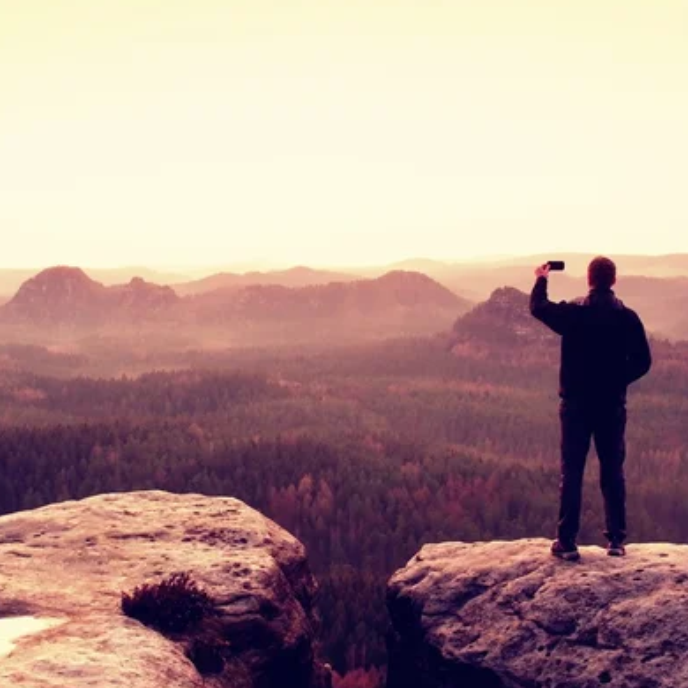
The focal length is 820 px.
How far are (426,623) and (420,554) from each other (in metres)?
1.43

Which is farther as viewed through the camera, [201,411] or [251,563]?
[201,411]

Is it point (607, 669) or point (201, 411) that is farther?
point (201, 411)

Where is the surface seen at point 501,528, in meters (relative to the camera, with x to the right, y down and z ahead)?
(4.13, 4.86, 21.74)

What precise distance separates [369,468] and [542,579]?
57.5 feet

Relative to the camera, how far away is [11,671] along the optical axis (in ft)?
21.4

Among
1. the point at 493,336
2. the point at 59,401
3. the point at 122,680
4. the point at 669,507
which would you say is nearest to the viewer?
the point at 122,680

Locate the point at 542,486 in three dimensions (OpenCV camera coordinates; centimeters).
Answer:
(624, 450, 2620)

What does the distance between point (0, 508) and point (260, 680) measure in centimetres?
1716

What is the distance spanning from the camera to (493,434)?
36.8 meters

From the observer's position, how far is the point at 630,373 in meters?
9.10

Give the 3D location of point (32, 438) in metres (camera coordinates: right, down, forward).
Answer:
(-11.08, 3.37, 28.55)

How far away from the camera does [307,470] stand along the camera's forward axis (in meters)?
26.0

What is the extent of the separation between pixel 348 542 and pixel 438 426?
18.4 metres

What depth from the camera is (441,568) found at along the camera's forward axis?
10477 mm

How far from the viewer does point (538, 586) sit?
30.9 ft

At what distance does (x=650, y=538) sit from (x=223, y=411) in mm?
23064

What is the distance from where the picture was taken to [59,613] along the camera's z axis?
8200 millimetres

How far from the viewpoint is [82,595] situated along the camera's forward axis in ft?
28.4

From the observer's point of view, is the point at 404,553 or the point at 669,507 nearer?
the point at 404,553

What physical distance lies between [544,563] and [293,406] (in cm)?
3174

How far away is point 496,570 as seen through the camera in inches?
392

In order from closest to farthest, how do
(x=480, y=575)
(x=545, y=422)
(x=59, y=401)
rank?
1. (x=480, y=575)
2. (x=545, y=422)
3. (x=59, y=401)
